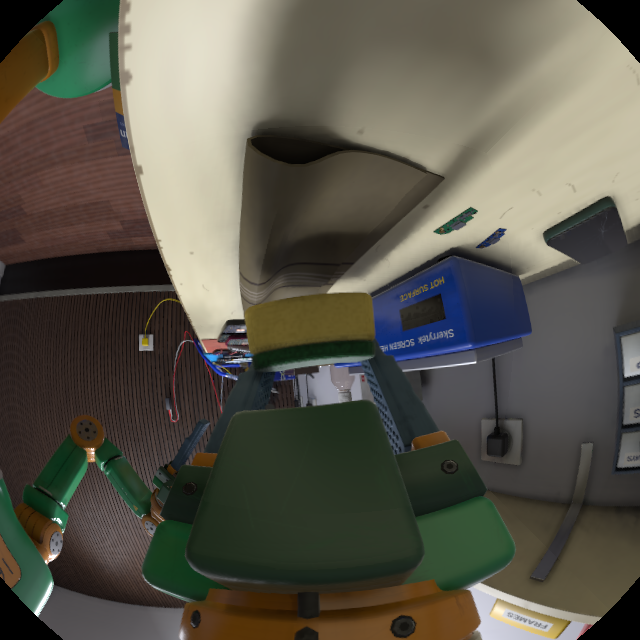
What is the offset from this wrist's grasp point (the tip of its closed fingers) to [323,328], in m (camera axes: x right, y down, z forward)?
(0.004, -0.016, -0.054)

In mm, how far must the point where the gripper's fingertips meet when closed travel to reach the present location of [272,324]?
59

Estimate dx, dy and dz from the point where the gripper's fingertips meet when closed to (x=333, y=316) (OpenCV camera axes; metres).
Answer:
(0.009, -0.022, -0.052)

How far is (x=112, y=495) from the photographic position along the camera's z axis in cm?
76.6

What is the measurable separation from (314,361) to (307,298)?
3.1cm

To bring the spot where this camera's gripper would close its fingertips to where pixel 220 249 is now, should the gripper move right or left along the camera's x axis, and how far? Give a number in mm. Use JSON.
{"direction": "left", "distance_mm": 57}

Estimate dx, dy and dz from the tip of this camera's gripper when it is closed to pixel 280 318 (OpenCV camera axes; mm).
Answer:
(-16, -21, -52)

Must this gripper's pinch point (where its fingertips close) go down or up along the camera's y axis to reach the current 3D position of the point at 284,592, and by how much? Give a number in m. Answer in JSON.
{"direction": "down", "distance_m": 0.019}

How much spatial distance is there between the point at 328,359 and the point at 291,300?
0.109 feet

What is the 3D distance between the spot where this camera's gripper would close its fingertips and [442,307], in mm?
99

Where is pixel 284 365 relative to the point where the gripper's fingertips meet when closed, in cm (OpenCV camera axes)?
(-1.5, 0.2, -4.9)

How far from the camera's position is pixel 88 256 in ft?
3.56

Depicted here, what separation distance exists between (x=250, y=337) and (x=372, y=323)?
0.195 ft

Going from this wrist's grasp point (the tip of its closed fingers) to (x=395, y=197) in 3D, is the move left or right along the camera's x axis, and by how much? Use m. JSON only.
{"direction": "right", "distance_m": 0.037}

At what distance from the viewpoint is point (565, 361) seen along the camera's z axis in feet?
0.73

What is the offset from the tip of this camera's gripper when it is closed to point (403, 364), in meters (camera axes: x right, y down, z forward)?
(0.087, 0.025, 0.068)

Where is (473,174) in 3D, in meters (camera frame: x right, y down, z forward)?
(0.070, -0.067, 0.084)

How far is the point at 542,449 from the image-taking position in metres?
0.23

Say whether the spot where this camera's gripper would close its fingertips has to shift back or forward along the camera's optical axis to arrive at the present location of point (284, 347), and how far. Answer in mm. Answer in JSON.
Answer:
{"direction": "back", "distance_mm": 53}

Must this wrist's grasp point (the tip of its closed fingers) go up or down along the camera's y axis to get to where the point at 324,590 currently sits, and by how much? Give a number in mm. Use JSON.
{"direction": "down", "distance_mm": 17}
